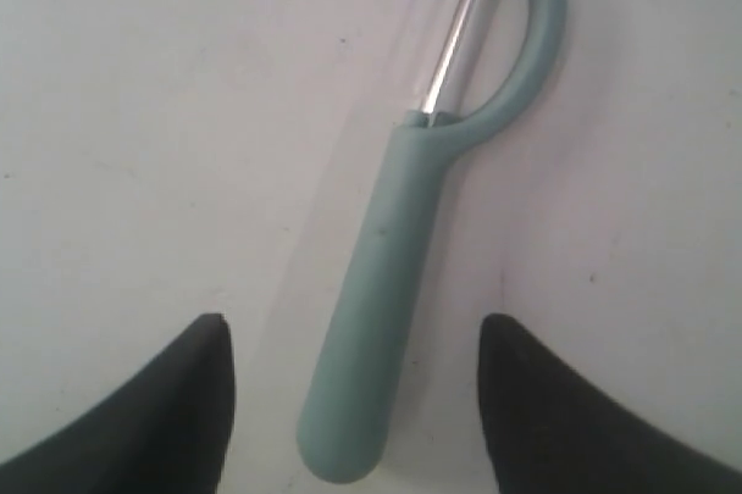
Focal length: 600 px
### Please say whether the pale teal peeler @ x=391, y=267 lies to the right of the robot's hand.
Yes

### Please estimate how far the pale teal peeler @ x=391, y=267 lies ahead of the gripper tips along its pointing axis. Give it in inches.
About 1.6 in along the axis.

